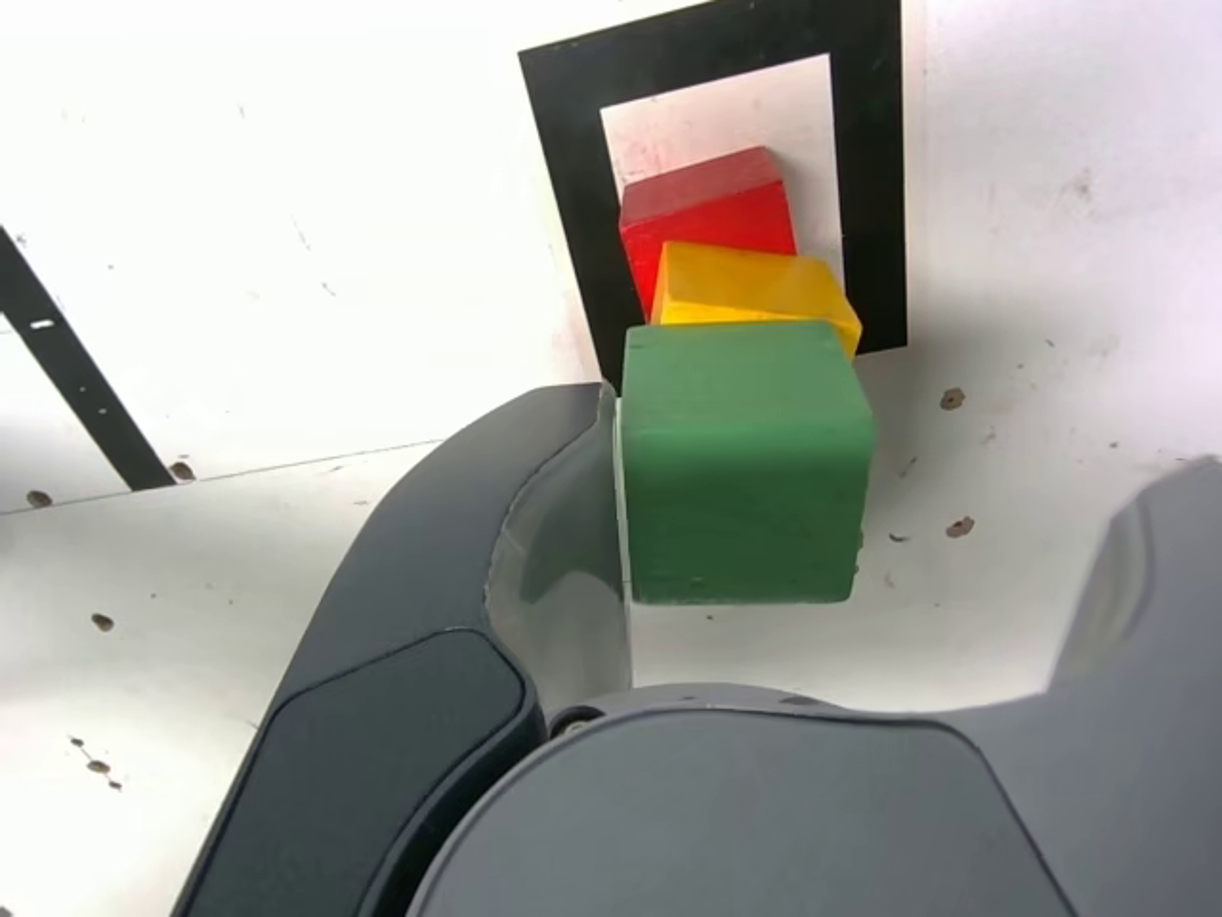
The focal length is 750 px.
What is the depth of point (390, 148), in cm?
21.1
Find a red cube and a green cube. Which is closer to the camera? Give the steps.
Red cube: pixel (705, 203), depth ≈ 17.5 cm
Green cube: pixel (745, 461), depth ≈ 11.7 cm
Depths: 11.7 < 17.5
Closer: green cube
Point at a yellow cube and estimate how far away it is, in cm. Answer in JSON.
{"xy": [749, 287], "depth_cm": 15.8}
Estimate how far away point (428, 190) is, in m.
0.217
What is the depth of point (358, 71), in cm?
20.1
